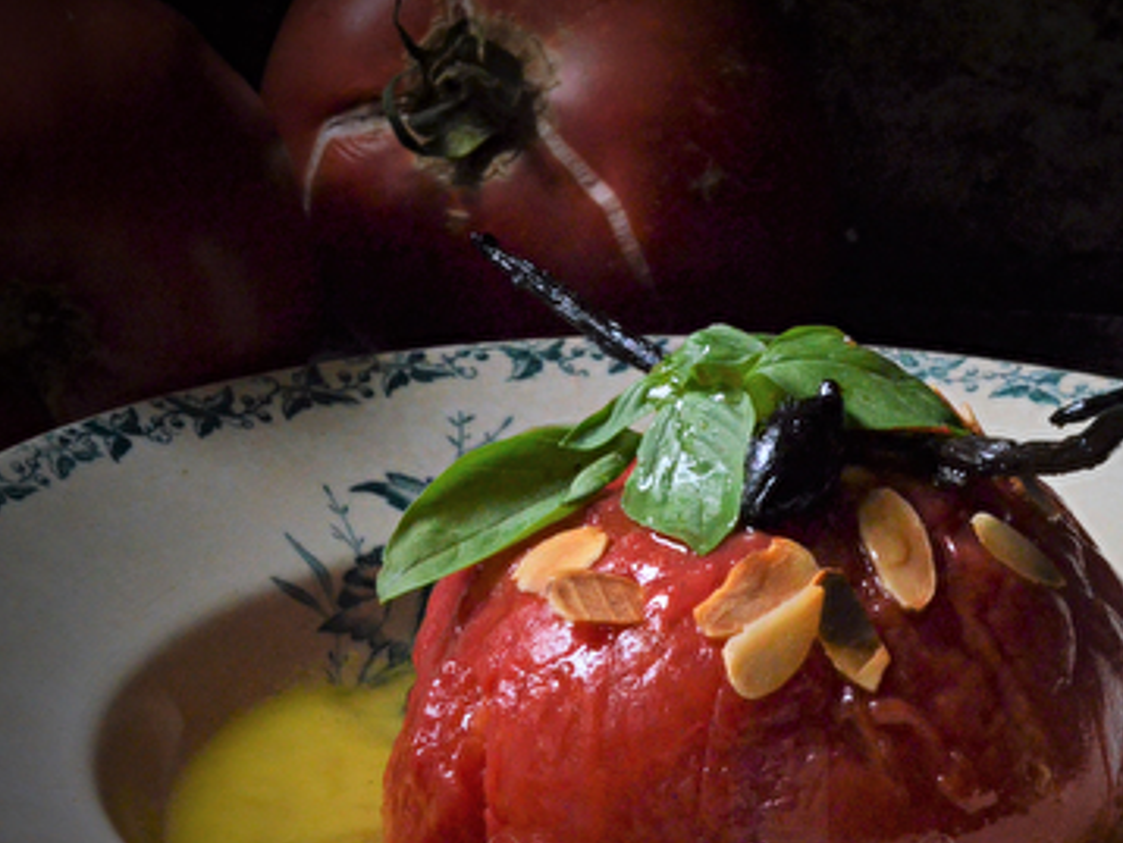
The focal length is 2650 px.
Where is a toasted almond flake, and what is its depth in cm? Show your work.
Location: (898, 546)
Edge pixels: (876, 490), (920, 606)
Apparent size = √((920 - 876)² + (606 - 490)²) = 124 px
Actual size ≈ 1.6 cm
Depth = focal length × actual size / apparent size = 2650 × 1.6 / 124 = 34.2 cm
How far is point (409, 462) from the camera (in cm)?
43.1
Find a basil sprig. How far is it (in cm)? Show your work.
Location: (663, 459)
Edge pixels: (387, 546), (895, 365)
Apparent size = √((895 - 387)² + (546 - 365)²) = 539 px
Actual size ≈ 7.0 cm
Depth = focal length × actual size / apparent size = 2650 × 7.0 / 539 = 34.4 cm
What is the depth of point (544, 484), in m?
0.353
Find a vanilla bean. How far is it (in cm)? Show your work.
Location: (572, 305)
Edge pixels: (472, 236), (654, 365)
Apparent size = √((654 - 472)² + (365 - 236)²) = 223 px
Actual size ≈ 3.1 cm
Depth = focal length × actual size / apparent size = 2650 × 3.1 / 223 = 36.8 cm
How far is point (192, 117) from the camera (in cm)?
46.7
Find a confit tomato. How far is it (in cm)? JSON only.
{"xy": [788, 769], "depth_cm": 32.4}
